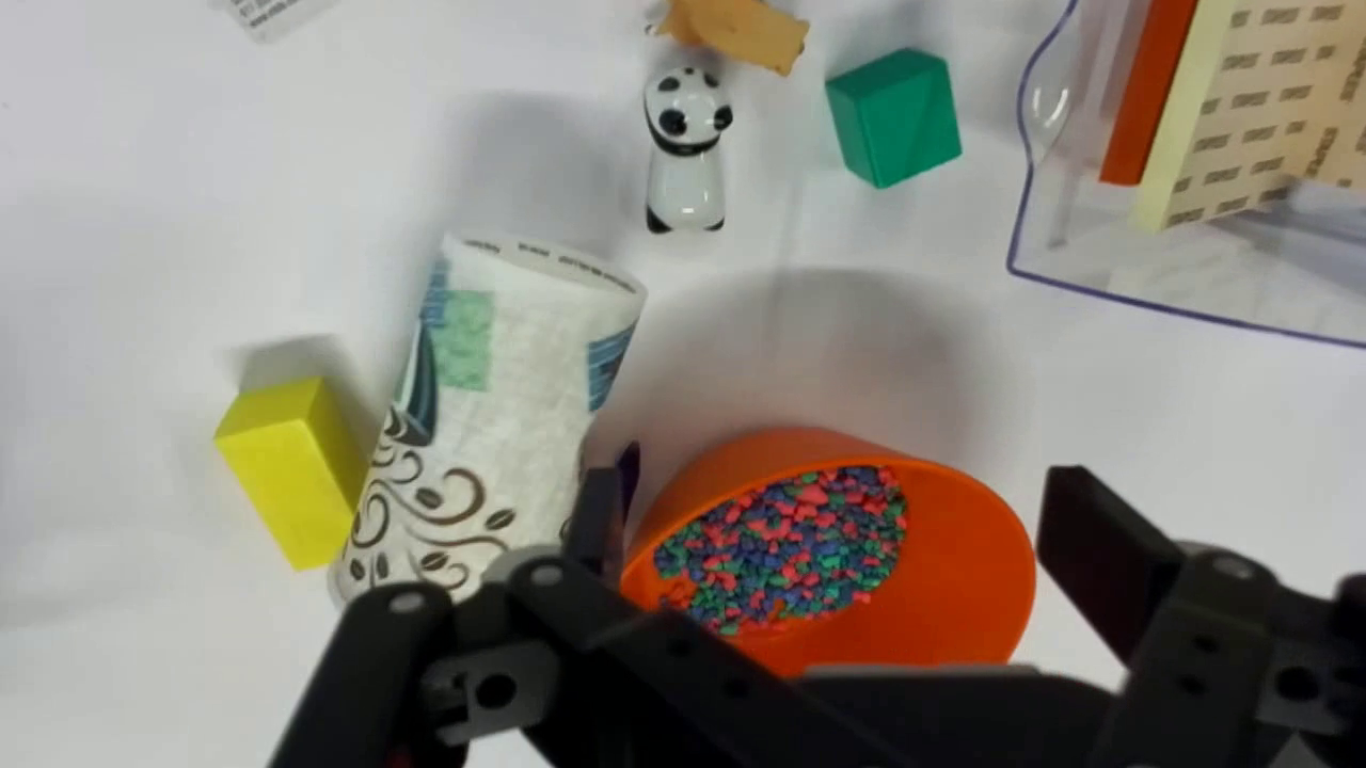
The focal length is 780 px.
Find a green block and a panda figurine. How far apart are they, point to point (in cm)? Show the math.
Green block: at (889, 97), depth ≈ 23.5 cm
Panda figurine: at (689, 115), depth ≈ 23.3 cm
Offset in the image plane ≈ 6.0 cm
Depth offset = 23.5 - 23.3 = 0.2 cm
Total distance = √(offset in the image plane² + depth offset²) = √(6.0² + 0.2²) = 6.0 cm
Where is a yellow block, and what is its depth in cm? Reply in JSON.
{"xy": [286, 446], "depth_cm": 25.4}
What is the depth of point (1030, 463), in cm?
36.4
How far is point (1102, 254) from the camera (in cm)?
31.1
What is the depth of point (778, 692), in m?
0.08
